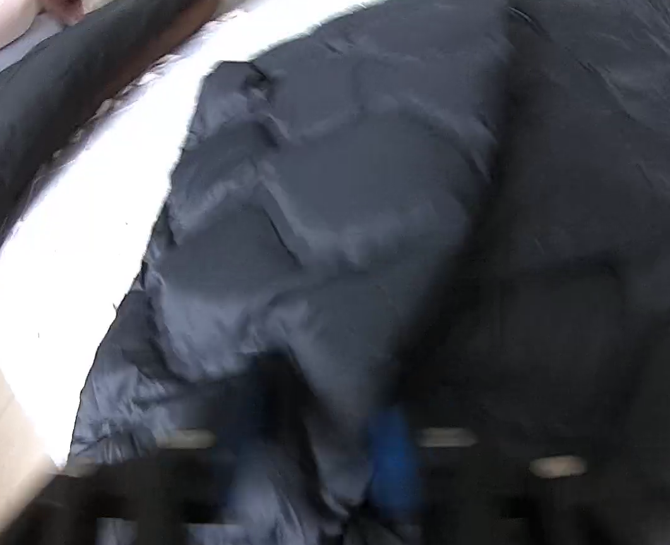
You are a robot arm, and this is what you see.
Farther one, the point at 127,156 or the point at 580,439?
1) the point at 127,156 2) the point at 580,439
1
Farther one, the point at 474,292 or the point at 378,296?
1) the point at 378,296 2) the point at 474,292
2
Farther one, the point at 553,220 or the point at 297,309?
1) the point at 553,220 2) the point at 297,309
1
From this vantage point, how far off is the point at 110,240?
1) 0.145 m 2) 0.324 m 3) 0.216 m
3
